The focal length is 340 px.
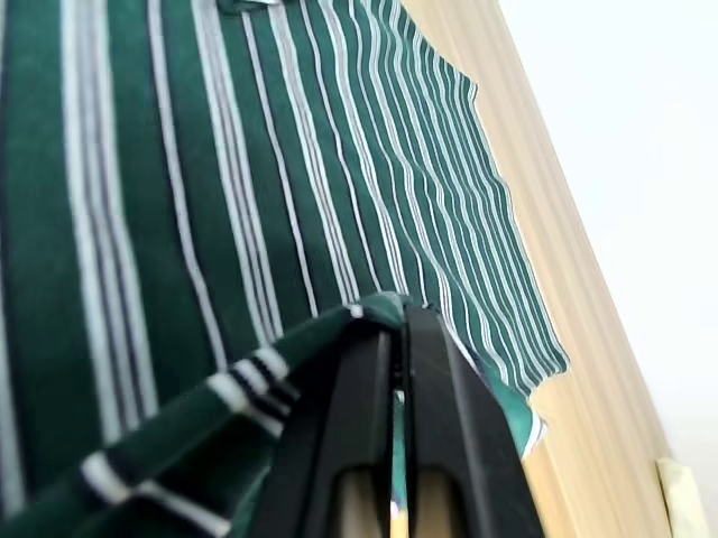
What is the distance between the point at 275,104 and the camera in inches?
5.88

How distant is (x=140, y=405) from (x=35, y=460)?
0.069ft

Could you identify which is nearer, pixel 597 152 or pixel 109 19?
pixel 109 19

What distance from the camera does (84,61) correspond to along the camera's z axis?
0.097 m

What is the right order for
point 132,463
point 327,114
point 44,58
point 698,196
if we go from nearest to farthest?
1. point 132,463
2. point 44,58
3. point 327,114
4. point 698,196

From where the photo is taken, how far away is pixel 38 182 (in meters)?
0.084

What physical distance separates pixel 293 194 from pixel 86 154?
0.068 m

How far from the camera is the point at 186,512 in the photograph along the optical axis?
3.10 inches

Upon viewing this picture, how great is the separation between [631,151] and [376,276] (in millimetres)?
620

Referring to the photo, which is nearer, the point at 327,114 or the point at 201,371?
the point at 201,371

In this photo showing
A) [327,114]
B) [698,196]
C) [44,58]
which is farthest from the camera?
[698,196]

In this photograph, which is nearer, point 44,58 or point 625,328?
point 44,58

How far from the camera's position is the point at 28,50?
0.293 ft

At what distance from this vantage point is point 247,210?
0.402ft

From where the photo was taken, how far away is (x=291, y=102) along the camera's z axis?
0.158 meters

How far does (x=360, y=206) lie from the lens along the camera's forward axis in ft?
0.572

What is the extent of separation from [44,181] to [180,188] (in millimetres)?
32

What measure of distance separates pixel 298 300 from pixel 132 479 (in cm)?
7.1

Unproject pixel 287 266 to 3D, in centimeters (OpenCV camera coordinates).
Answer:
(-3.0, -0.8, 12.8)

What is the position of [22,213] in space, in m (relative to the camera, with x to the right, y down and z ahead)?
(-0.082, -0.018, 0.080)

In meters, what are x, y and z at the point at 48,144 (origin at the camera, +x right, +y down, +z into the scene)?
(-0.082, -0.037, 0.087)

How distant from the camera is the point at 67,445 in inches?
2.88

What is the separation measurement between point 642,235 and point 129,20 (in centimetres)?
70.7
